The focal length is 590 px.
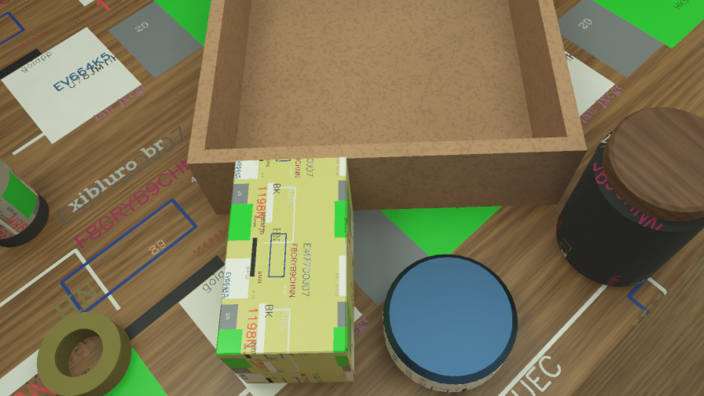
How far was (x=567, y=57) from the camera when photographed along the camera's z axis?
508 mm

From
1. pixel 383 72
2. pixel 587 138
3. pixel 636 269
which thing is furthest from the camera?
pixel 383 72

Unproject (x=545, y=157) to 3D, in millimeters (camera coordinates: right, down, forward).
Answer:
(126, -26, 384)

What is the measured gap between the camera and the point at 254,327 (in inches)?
12.88

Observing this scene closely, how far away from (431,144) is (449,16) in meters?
0.202

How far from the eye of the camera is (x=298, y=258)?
345 mm

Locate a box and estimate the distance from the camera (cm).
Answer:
[289,273], 34.1 cm

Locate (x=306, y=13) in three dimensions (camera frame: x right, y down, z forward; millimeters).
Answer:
(-43, -171, 546)

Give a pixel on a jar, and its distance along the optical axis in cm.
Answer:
(636,198), 31.9 cm

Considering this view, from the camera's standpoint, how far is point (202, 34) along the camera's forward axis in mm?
545

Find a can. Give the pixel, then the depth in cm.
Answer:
[449, 322], 37.0 cm

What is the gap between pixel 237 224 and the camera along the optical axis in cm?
35.8

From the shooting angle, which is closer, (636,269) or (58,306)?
(636,269)

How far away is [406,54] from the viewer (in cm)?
51.6

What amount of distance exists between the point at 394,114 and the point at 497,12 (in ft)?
0.479

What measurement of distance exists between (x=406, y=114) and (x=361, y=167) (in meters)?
0.111

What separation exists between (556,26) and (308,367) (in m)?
0.295

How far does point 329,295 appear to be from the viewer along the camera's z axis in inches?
13.12

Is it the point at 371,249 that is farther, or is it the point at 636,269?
the point at 371,249

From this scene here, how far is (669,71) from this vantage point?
495 mm
